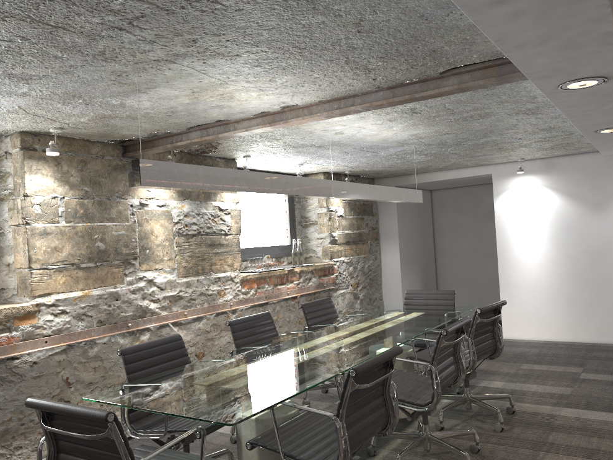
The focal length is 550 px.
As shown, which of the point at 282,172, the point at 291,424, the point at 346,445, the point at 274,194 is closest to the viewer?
the point at 346,445

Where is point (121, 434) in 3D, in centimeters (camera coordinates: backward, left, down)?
(-185, 62, 69)

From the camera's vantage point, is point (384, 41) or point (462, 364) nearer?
point (384, 41)

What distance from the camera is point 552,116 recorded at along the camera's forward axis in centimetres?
402

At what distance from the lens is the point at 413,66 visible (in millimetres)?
2595

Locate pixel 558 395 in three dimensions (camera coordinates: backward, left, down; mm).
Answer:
(-4393, -2010, 1321)

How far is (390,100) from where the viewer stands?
290 cm

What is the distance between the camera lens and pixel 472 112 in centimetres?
369

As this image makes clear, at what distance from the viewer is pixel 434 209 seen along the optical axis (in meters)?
8.62

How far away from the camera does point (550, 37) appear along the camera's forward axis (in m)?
1.90

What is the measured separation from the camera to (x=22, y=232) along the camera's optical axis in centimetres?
343

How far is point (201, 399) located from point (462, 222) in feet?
22.0

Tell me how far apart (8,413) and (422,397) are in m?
2.43

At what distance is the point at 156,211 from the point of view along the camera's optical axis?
14.1 feet

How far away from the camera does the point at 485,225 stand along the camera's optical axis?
8.20 metres

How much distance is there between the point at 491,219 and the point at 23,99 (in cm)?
683

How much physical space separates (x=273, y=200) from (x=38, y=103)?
3.58 meters

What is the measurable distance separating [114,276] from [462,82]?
8.81 feet

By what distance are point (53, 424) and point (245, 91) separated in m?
1.76

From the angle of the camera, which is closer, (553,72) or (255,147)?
(553,72)

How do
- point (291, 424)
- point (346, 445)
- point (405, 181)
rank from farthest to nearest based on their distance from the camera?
point (405, 181) → point (291, 424) → point (346, 445)

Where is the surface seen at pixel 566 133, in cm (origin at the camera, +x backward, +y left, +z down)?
(-479, -226, -84)

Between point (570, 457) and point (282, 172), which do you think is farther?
point (282, 172)
